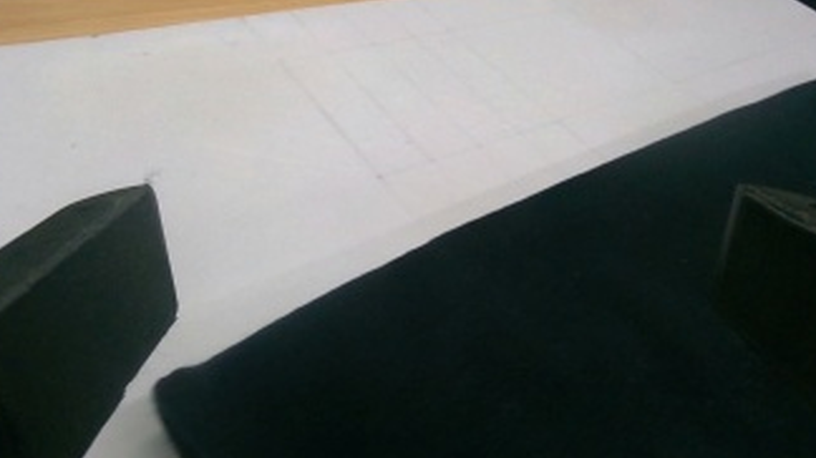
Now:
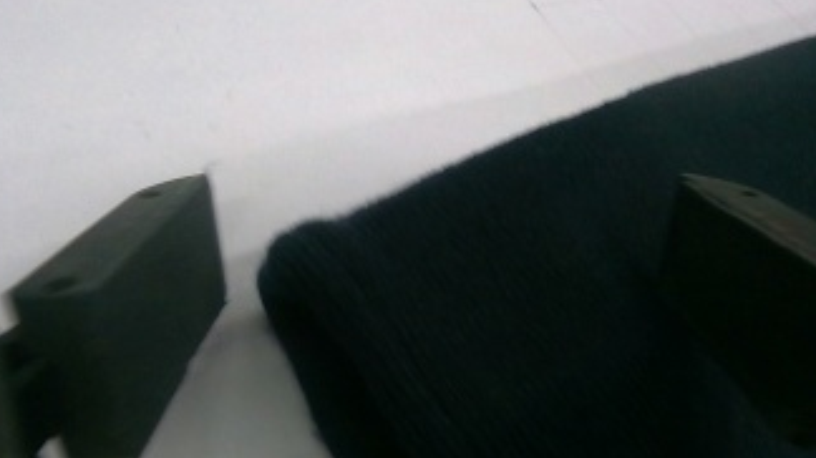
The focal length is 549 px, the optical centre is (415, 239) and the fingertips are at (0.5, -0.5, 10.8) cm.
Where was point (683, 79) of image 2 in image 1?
[488, 216]
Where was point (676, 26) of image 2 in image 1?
[494, 173]
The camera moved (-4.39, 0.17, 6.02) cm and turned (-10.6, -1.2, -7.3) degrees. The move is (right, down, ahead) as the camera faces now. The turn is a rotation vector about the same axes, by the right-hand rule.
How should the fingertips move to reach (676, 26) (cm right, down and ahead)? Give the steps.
In image 1: (494, 173)
Lens distortion: small
Corrected for the turn = (494, 173) rotated by (10.6, 1.2, 7.3) degrees = (524, 78)
Disparity in x = 524 − 676 = -152 px
Pixels from centre = 524 − 415 = 109 px
Depth = (focal length × move right − pixels from centre × move ahead) / disparity = (549 × (-4.39) − 109 × 6.02) / (-152) = (-2410.11 − 656.18) / (-152) = -3066.29 / (-152) = 20.2 cm
Right of the camera = (x − centre x) × depth / focal length = (676 − 415) × 20.2 / 549 = 9.6 cm
Down from the camera = (y − centre y) × depth / focal length = (26 − 239) × 20.2 / 549 = -7.8 cm
Offset = (right, down, depth) − fingertips = (9.6, -7.8, 20.2) − (0.5, -0.5, 10.8) = (9.1, -7.3, 9.4) cm
Between the fingers? no
